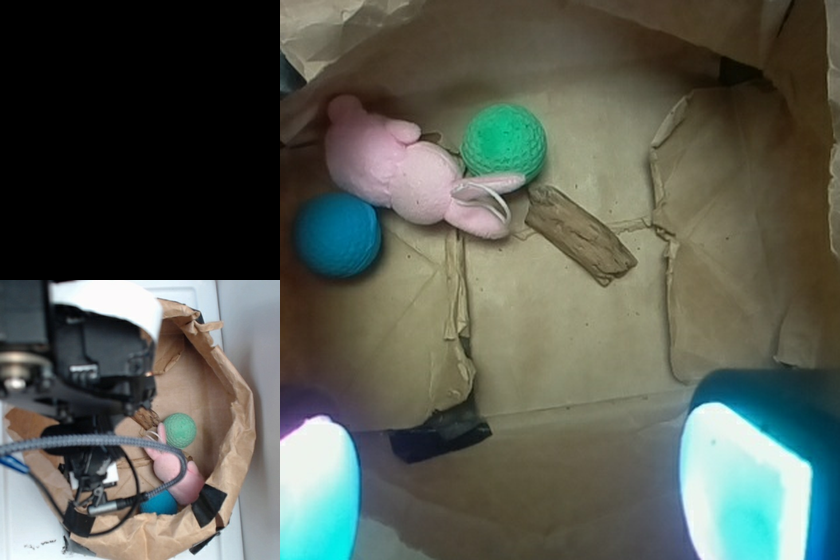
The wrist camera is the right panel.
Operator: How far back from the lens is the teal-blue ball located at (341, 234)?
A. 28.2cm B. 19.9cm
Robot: B. 19.9cm
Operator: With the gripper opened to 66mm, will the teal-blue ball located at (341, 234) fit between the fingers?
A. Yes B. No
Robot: A. Yes
